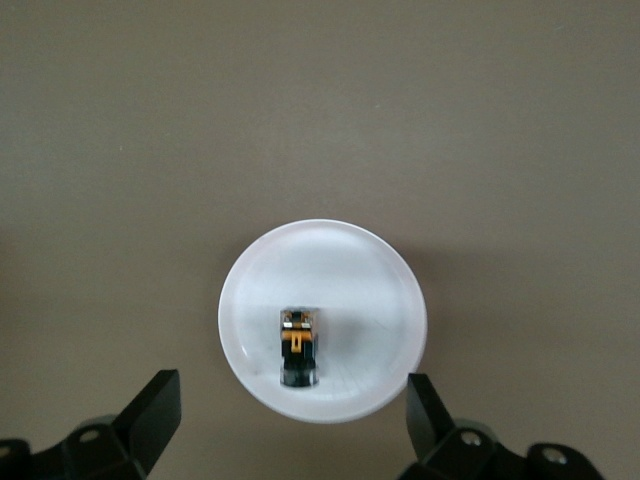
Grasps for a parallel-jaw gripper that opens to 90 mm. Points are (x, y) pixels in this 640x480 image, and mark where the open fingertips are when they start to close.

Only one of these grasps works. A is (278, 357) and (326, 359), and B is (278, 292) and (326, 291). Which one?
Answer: A

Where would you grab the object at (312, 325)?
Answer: [[273, 343], [328, 342]]

